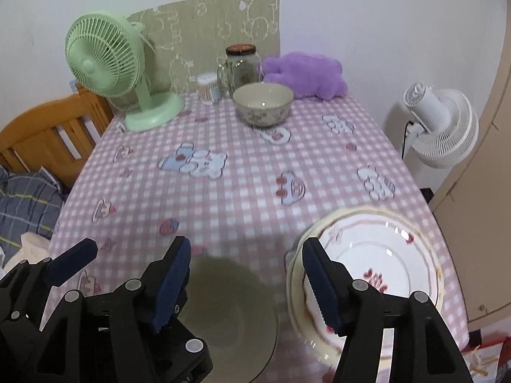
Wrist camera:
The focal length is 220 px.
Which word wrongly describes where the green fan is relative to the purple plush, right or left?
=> right
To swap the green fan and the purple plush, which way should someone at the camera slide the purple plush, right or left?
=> left
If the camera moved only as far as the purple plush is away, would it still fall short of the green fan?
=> no
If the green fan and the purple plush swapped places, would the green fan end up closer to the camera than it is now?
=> no
